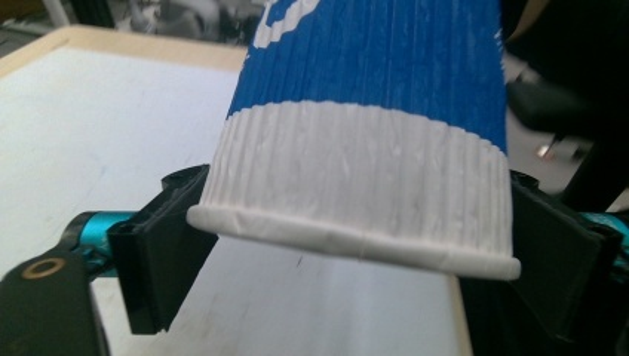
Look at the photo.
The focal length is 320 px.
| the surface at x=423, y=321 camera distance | 21.9 cm. |
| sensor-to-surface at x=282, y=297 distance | 22.3 cm. |
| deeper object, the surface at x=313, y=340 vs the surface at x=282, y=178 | The surface at x=313, y=340. |
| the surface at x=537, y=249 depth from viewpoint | 7.4 cm. |
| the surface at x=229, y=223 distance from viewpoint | 6.7 cm. |
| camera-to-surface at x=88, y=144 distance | 32.1 cm. |
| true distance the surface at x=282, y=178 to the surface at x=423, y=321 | 20.1 cm. |
